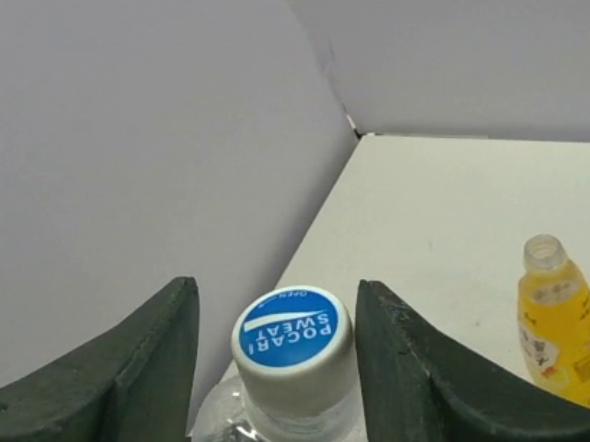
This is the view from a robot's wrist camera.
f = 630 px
Prompt: Nudging the yellow-orange bottle at column 564, row 341 so it sits further from the image's vertical centre line means moving it which way, left or right?
Response: Right

Prompt: If the camera had to dodge the yellow-orange bottle at column 564, row 341, which way should it dodge, left or right?
Response: Left

